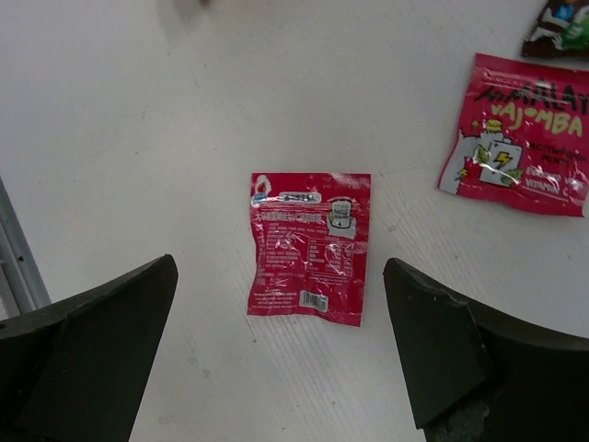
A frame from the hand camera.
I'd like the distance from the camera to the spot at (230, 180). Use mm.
286
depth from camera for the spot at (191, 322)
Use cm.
28.6
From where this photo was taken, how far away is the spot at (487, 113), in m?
0.241
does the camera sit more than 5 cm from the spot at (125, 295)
yes
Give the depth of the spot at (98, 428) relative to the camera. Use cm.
9.2
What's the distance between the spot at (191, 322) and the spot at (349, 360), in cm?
12.6
